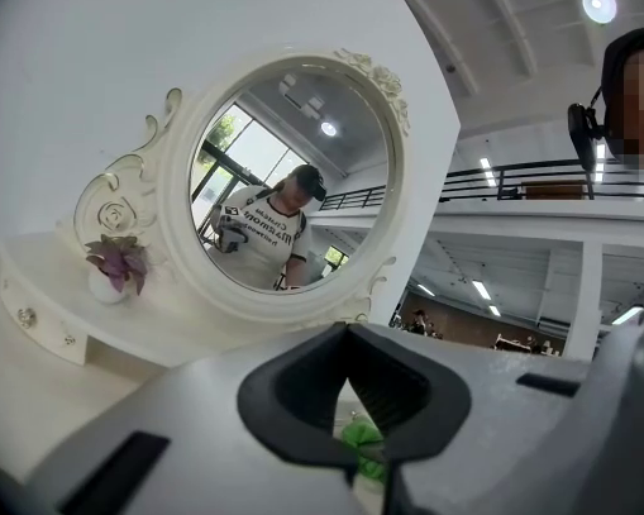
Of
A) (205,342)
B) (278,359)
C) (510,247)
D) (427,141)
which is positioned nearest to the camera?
(278,359)

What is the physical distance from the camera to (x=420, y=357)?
6.9 cm

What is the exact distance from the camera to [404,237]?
0.535 m

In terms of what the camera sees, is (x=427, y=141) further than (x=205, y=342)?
Yes

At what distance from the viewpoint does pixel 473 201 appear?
210.1 cm

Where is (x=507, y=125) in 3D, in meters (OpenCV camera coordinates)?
(3.439, -2.377, 2.016)

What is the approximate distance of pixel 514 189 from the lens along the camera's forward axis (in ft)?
6.032

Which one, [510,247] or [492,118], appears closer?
[510,247]

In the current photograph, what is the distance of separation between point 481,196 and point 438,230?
89.6 centimetres

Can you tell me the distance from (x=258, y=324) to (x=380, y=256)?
316mm

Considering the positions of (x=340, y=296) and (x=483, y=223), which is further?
(x=483, y=223)

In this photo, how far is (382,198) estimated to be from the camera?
0.478m

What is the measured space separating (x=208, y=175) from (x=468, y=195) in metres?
3.518

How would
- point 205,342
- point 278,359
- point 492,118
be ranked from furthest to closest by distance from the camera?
point 492,118
point 205,342
point 278,359

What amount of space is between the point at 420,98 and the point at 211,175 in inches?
27.29

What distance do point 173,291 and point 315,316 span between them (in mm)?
275

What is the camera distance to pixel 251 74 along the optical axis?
249mm

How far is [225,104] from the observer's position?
0.262m

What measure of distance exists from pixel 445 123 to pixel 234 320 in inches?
39.89

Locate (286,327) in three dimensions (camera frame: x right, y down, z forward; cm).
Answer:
(-7.4, 14.4, 39.1)

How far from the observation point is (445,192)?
2883mm

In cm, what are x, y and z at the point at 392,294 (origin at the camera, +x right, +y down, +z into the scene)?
(22.1, 12.1, 57.6)

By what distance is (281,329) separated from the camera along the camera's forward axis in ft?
1.276
